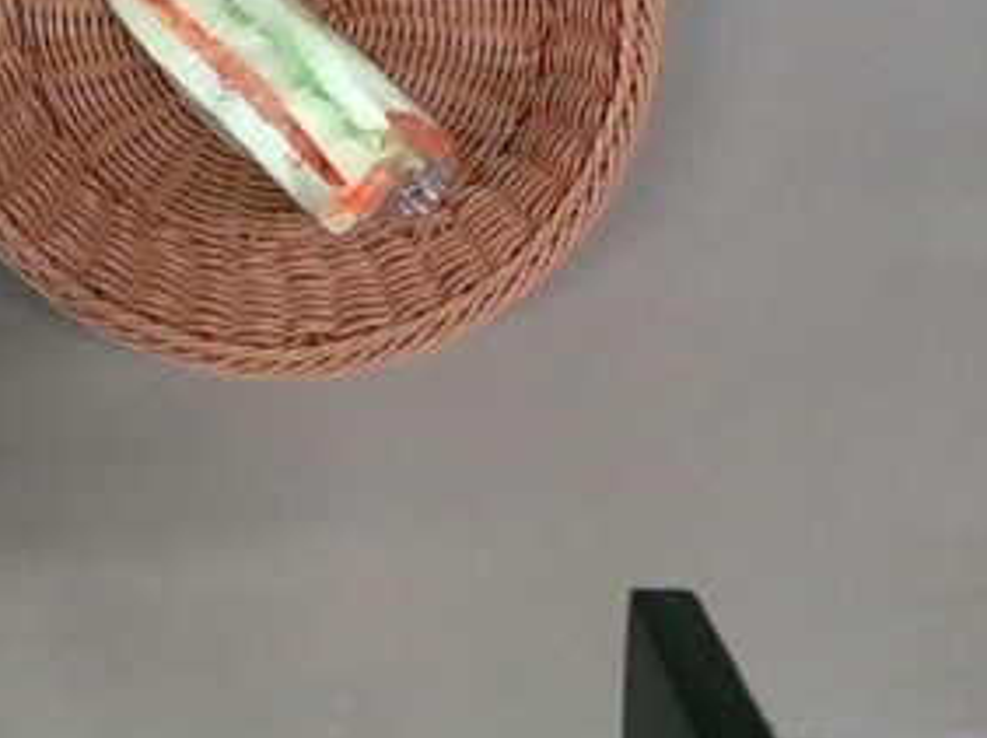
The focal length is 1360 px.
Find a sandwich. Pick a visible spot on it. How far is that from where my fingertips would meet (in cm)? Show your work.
Where the fingertips would meet: pixel (237, 610), depth ≈ 16.3 cm
Sandwich: pixel (246, 54), depth ≈ 49.4 cm
Ahead = object depth − fingertip depth = 49.4 − 16.3 = 33.1 cm
Right of the fingertips ≈ -2.1 cm
Down from the fingertips ≈ -9.6 cm
Distance = √(ahead² + right² + down²) = √(33.1² + (-2.1)² + (-9.6)²) = 34.5 cm
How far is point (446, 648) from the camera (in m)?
0.670
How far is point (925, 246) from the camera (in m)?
0.606
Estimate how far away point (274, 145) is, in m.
0.478
